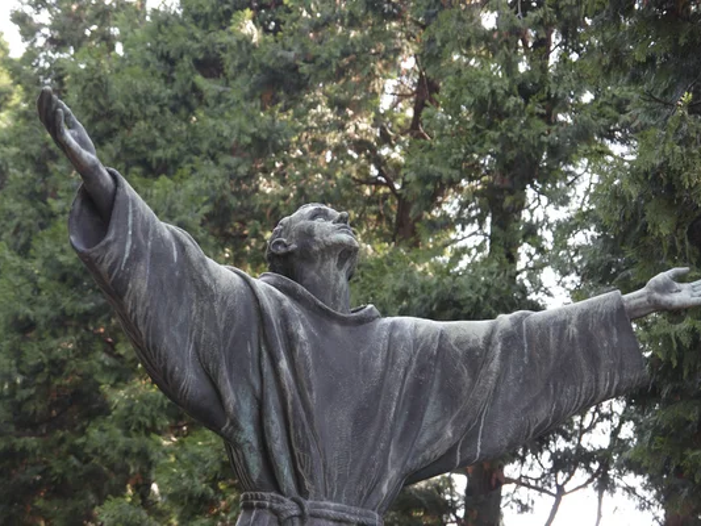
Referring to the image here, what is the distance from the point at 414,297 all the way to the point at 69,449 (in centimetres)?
498

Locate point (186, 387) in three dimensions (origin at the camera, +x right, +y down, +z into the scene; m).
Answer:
(-0.49, 0.37, 3.76)

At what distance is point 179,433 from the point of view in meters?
14.4

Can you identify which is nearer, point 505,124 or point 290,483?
point 290,483

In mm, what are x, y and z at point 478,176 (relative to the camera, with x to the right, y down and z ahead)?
(1258, -850, 12544)

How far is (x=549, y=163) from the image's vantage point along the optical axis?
1209 centimetres

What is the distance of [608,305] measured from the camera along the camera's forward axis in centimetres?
413

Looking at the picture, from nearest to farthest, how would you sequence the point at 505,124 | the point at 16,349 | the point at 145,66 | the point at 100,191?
the point at 100,191 → the point at 505,124 → the point at 16,349 → the point at 145,66

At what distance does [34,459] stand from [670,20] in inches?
354

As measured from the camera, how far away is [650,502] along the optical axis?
12.1 meters

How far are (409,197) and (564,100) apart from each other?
6.74ft

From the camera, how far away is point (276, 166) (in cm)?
1575

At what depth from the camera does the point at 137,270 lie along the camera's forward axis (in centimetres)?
364

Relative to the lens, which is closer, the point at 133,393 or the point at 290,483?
the point at 290,483

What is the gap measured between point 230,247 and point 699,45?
8.26 metres

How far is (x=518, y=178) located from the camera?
12369mm

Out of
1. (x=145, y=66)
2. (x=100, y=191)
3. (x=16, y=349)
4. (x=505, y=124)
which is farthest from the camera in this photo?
(x=145, y=66)

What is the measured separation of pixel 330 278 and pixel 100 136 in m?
11.6

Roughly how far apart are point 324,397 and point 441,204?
1018cm

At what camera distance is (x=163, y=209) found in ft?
43.7

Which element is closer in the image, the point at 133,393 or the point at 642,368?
the point at 642,368

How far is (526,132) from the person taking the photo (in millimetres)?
11635

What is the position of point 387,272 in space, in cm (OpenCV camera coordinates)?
(34, 9, 1180)
